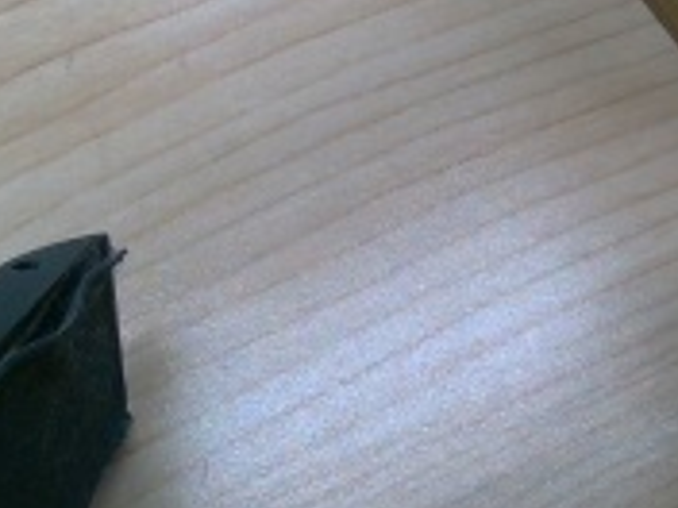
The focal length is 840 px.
- the spot at (579, 117) z distance from camera: 12.3 centimetres
- the spot at (583, 98) camera range: 12.5 centimetres
- the spot at (206, 359) z distance from camera: 10.6 centimetres
- distance the spot at (225, 432) to the spot at (206, 359): 1.0 centimetres
